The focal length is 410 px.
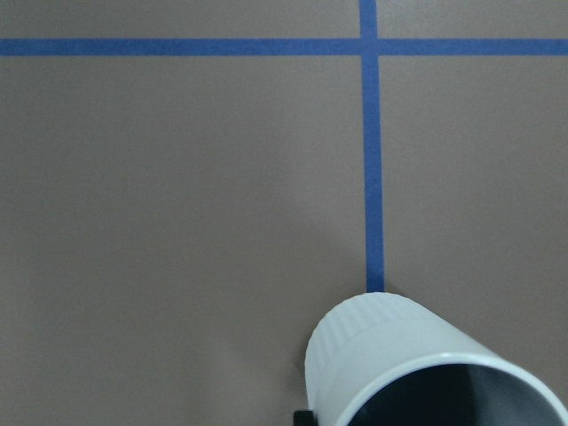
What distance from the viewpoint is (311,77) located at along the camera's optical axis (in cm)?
23.3

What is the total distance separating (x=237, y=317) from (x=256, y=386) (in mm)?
39

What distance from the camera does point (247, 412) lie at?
22.2cm

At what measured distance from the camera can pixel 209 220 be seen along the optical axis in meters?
0.227

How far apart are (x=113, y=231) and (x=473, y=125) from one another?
211 mm

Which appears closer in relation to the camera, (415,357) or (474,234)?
(415,357)

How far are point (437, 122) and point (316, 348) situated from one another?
0.142m

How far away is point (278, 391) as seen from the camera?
0.731ft

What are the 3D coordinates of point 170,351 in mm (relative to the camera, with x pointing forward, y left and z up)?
(222, 62, -76)

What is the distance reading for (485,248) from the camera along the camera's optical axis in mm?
231

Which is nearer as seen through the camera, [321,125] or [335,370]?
[335,370]

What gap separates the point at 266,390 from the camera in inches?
8.77

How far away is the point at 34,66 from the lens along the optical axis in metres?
0.228

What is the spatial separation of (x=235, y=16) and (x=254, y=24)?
12 mm

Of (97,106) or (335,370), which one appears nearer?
(335,370)

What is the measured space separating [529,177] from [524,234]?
0.033m

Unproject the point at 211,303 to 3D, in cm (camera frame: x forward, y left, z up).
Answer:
(22.4, 4.0, -5.0)

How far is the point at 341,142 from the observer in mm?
231

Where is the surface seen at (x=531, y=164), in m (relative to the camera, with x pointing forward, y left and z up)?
(0.234, -0.141, 0.027)

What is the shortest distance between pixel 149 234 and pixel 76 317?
59 mm

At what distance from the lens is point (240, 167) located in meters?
0.229
